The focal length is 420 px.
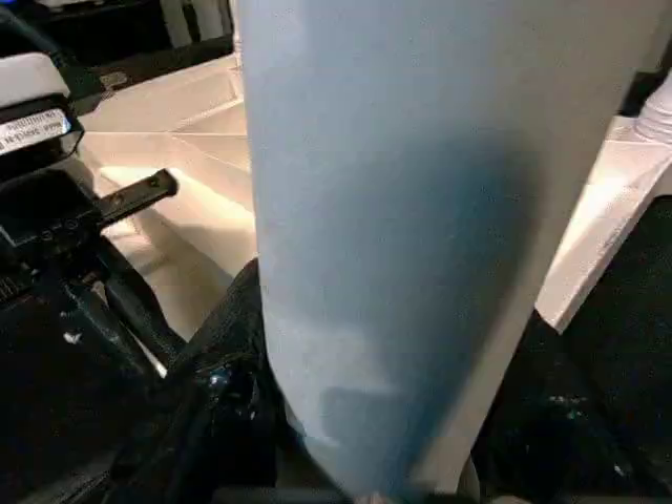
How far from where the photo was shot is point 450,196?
4.5cm

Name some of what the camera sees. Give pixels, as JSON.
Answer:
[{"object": "leg", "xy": [389, 209]}]

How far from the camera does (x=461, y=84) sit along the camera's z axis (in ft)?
0.128
